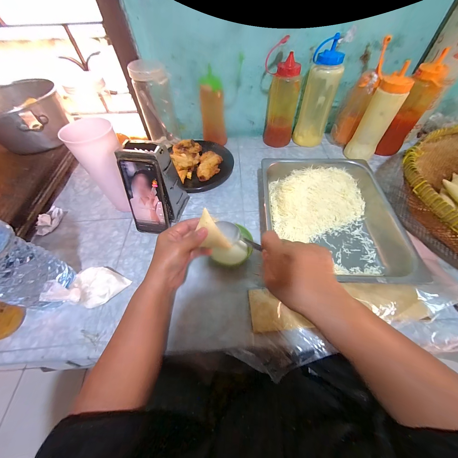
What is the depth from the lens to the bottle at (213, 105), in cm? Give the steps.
Edges: (209, 65), (215, 143)
Actual size across the view ≈ 23.4 cm
Size in pixels = sqrt((215 - 209)^2 + (143 - 65)^2) = 78 px
Focal length ≈ 200 px
Depth = focal length * actual size / size in pixels = 200 * 23.4 / 78 = 60.0 cm
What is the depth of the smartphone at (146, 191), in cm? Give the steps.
Edges: (134, 152), (157, 233)
Actual size across the view ≈ 17.4 cm
Size in pixels = sqrt((157 - 134)^2 + (233 - 152)^2) = 84 px
Depth = focal length * actual size / size in pixels = 200 * 17.4 / 84 = 41.4 cm
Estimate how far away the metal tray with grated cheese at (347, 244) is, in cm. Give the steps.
Edges: (262, 160), (431, 279)
Actual size across the view ≈ 45.1 cm
Size in pixels = sqrt((431 - 262)^2 + (279 - 160)^2) = 207 px
Depth = focal length * actual size / size in pixels = 200 * 45.1 / 207 = 43.6 cm
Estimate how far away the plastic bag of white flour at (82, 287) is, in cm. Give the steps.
Edges: (39, 300), (120, 274)
Actual size across the view ≈ 14.9 cm
Size in pixels = sqrt((120 - 39)^2 + (300 - 274)^2) = 85 px
Depth = focal length * actual size / size in pixels = 200 * 14.9 / 85 = 35.1 cm
